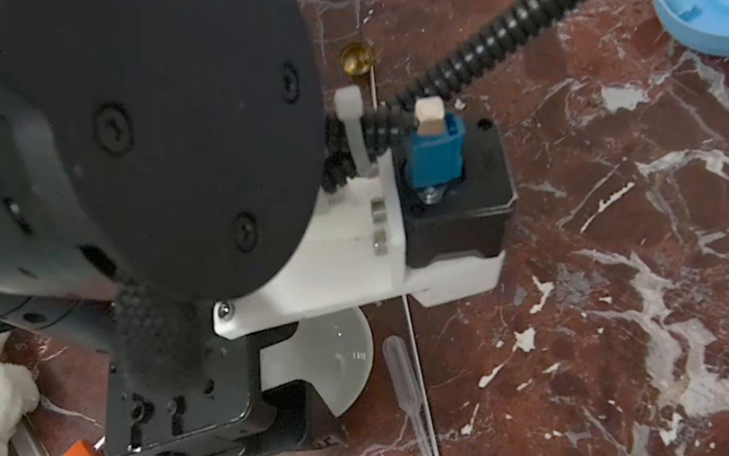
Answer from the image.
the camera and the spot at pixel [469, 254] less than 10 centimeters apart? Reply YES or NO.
NO

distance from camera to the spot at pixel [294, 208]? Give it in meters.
0.112 meters

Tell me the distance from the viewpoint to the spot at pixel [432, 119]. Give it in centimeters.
16.8 centimeters

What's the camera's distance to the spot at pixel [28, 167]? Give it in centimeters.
8.0 centimeters

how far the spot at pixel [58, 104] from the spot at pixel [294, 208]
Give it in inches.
1.8 inches

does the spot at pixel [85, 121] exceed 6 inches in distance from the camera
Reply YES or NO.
NO

